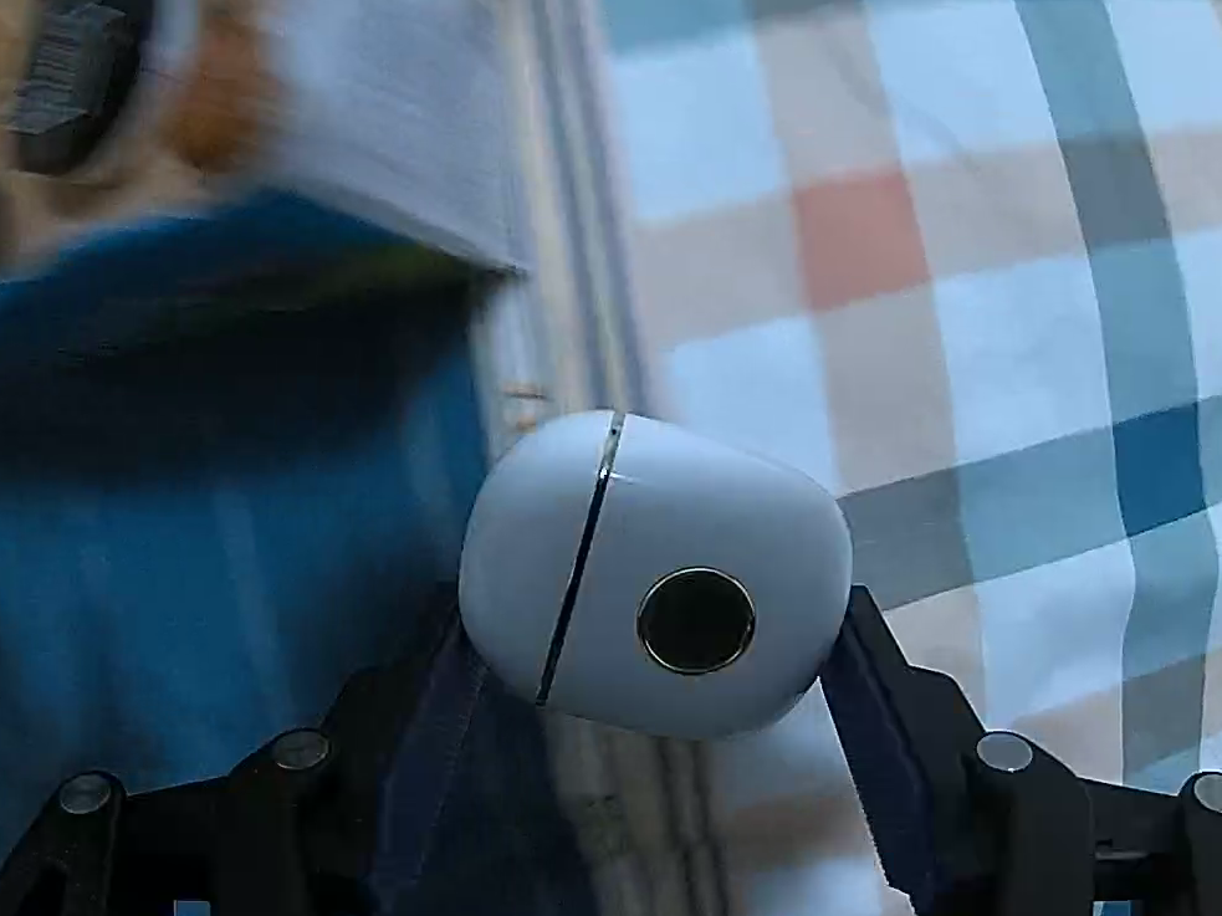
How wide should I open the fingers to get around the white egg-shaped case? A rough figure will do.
53mm
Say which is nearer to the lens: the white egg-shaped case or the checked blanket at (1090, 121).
the white egg-shaped case
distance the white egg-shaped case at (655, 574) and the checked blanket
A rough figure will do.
153mm
